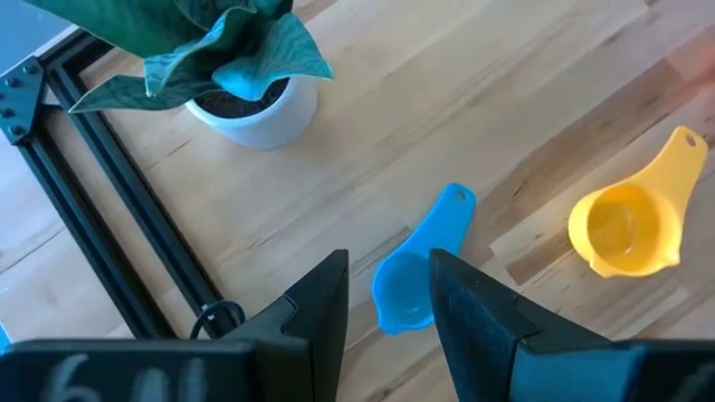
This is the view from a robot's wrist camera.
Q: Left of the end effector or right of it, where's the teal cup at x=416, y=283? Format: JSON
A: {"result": "right"}
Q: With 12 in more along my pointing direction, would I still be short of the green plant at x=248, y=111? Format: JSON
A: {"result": false}
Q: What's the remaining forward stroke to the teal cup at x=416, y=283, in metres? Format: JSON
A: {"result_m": 0.162}
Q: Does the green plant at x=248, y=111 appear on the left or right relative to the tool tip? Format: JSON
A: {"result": "left"}
